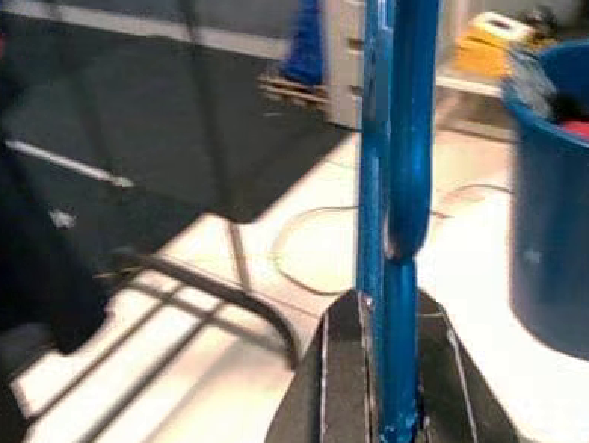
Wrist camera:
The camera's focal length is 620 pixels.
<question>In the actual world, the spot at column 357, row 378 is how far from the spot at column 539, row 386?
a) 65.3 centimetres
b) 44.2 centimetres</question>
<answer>a)</answer>
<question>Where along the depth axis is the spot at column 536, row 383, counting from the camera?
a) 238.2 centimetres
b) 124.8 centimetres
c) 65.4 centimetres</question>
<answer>c)</answer>
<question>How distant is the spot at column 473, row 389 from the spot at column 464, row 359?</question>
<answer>0.5 centimetres</answer>
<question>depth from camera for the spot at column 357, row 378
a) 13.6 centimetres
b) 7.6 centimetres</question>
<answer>b)</answer>
